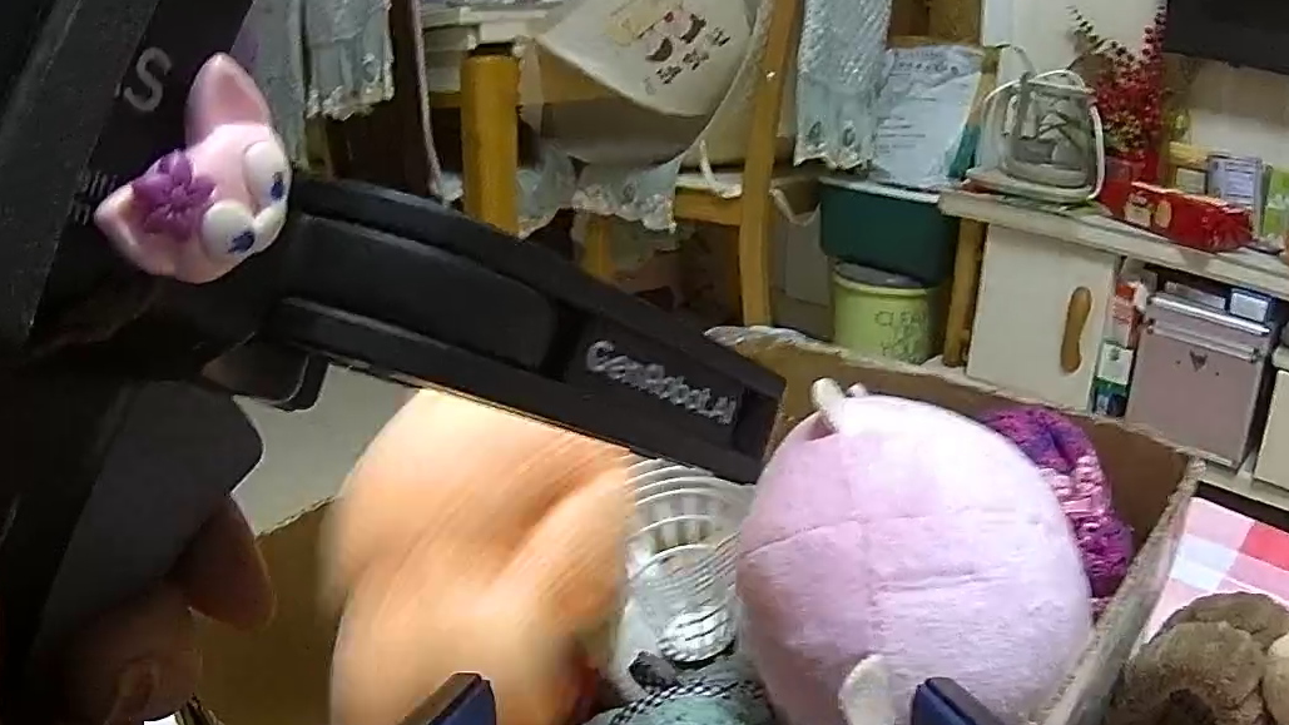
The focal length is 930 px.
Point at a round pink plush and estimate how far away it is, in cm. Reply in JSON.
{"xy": [905, 536], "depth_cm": 19.5}
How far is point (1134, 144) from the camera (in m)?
1.40
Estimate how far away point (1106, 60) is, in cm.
144.7
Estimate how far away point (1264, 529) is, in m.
0.46
